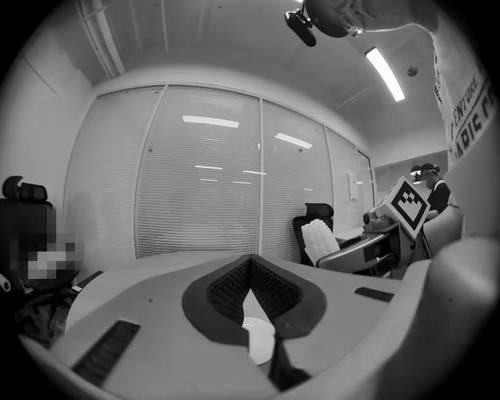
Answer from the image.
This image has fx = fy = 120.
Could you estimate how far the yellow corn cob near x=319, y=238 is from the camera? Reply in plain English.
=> Somewhere near 156mm.
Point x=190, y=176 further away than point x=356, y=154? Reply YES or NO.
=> NO
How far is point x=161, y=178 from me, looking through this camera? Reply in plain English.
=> Roughly 804mm from the viewpoint.
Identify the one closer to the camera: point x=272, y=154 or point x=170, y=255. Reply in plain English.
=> Point x=170, y=255, it seems.
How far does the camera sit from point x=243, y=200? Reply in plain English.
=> 997mm, roughly.
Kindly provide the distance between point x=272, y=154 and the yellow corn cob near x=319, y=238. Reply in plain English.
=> ~1089mm
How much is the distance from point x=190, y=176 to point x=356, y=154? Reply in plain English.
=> My estimate is 2790mm.
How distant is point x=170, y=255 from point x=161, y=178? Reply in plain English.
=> Approximately 586mm.
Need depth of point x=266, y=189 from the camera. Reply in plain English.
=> Roughly 1059mm.
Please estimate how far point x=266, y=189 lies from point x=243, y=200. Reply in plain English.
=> They're about 230mm apart.
